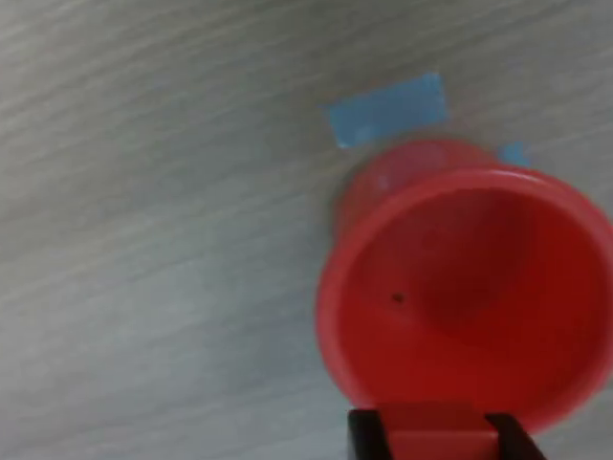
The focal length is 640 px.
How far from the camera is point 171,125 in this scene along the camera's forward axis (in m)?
0.247

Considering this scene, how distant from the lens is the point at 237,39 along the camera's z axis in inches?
9.25

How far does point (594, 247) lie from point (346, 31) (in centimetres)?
11.4

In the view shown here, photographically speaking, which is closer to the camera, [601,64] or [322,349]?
[322,349]

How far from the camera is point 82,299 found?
0.275m

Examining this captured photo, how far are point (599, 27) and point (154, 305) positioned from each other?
0.674ft

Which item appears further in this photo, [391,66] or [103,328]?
[103,328]

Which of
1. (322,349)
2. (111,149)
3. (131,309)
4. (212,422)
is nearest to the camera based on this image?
(322,349)

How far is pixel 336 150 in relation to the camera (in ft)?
0.821

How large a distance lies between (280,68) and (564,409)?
0.498 ft

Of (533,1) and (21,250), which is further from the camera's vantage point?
(21,250)

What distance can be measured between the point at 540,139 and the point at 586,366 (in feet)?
0.296

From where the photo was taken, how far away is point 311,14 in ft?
0.760

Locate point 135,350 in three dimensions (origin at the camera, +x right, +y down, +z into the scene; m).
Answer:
(-0.075, 0.053, 0.284)

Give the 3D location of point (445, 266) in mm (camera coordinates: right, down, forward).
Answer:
(57, 15, 262)

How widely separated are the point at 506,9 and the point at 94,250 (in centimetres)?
18.5

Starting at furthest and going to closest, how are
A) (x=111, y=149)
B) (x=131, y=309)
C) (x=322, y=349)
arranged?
(x=131, y=309) > (x=111, y=149) > (x=322, y=349)

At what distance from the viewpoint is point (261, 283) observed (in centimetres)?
27.2

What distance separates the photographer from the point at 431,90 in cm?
24.1

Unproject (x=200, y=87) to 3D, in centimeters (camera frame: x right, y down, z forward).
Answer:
(-4.0, -5.4, 24.1)

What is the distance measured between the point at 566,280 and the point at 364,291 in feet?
0.247

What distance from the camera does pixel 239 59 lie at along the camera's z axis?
0.238 m

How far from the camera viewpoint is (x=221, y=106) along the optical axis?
0.244 m
